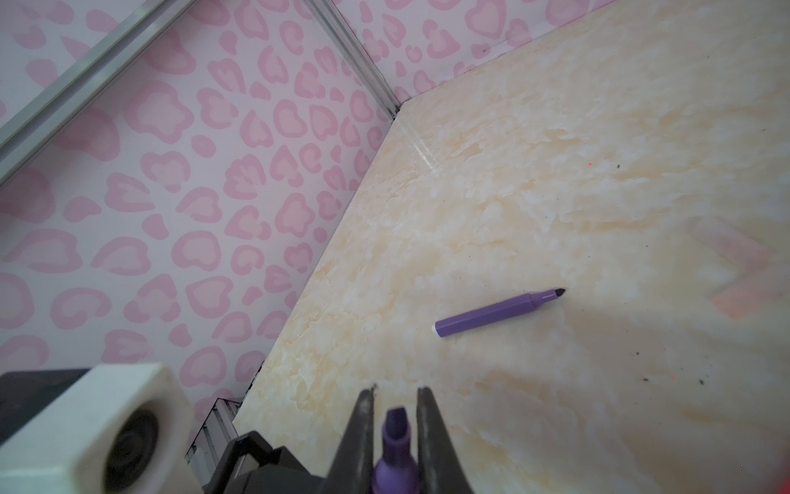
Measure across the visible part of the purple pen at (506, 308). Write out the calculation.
Actual size ≈ 12.0 cm
Edges: (433, 331), (564, 291)
Apparent size = sqrt((564 - 433)^2 + (331 - 291)^2) = 137 px
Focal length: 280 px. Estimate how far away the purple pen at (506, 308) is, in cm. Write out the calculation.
Distance = focal length * actual size / apparent size = 280 * 12.0 / 137 = 24.5 cm
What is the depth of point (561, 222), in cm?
26.6
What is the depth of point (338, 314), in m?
0.414
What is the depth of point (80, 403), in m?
0.070
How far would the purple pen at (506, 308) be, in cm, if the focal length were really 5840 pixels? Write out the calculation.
Distance = focal length * actual size / apparent size = 5840 * 12.0 / 137 = 511.5 cm
